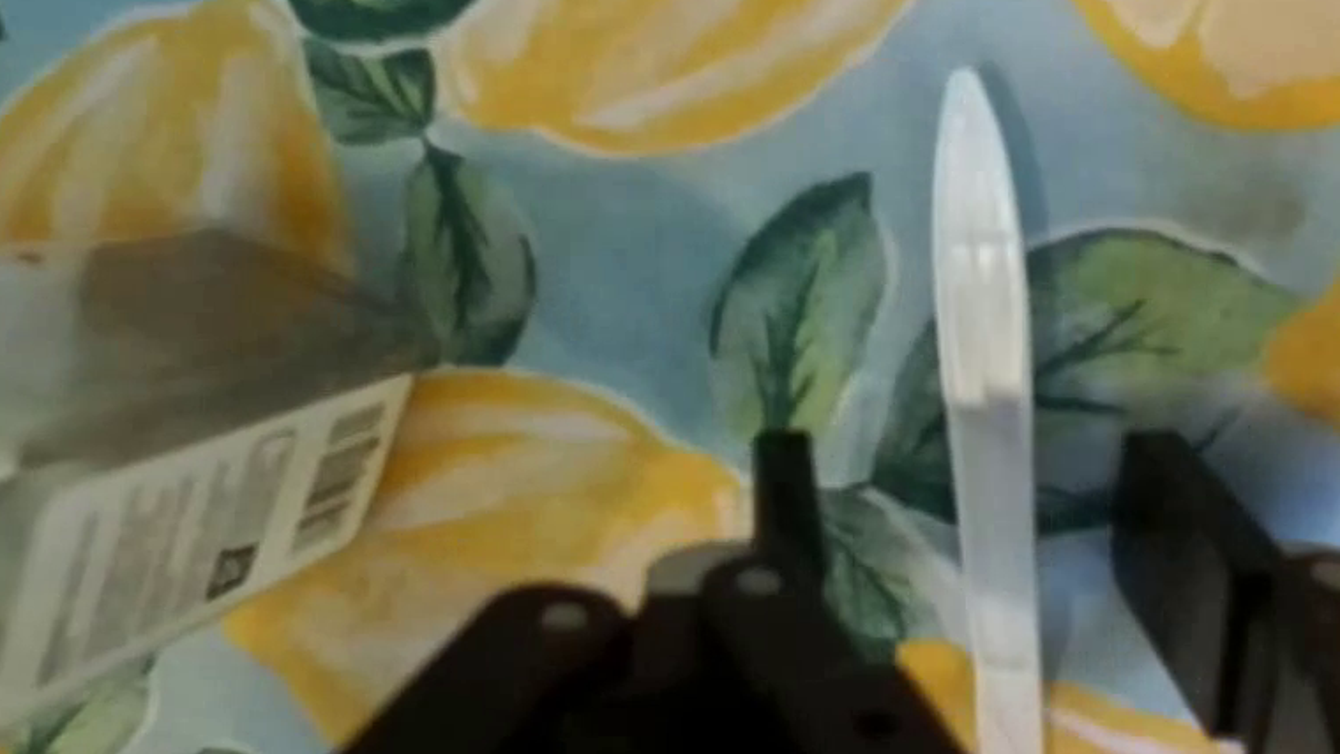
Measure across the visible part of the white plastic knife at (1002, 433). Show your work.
True size ≈ 1.1 cm
Edges: (946, 437), (1033, 432)
Apparent size = √((1033 − 946)² + (437 − 432)²) = 87 px
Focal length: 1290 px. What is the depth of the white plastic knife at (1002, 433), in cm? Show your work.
Depth = focal length × true size / apparent size = 1290 × 1.1 / 87 = 16.3 cm
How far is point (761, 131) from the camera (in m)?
0.17
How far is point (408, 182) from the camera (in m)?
0.19
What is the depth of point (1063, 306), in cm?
16.6
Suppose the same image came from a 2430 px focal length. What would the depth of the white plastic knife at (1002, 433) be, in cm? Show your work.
Depth = focal length × true size / apparent size = 2430 × 1.1 / 87 = 30.7 cm
